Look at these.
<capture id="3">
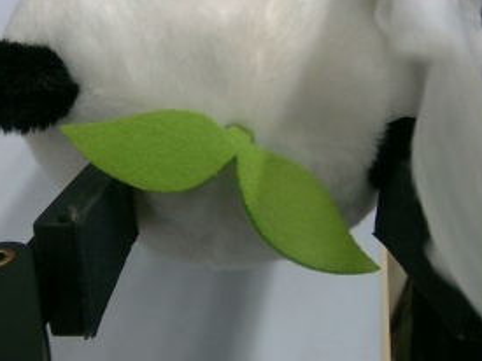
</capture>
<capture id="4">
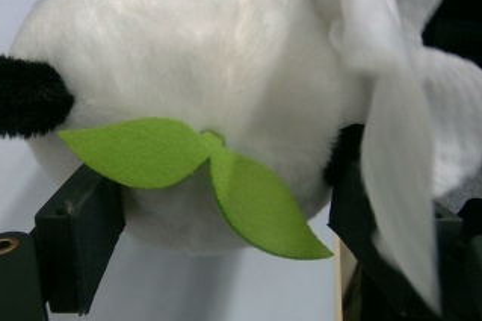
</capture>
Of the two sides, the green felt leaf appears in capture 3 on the left.
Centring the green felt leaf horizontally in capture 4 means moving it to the right.
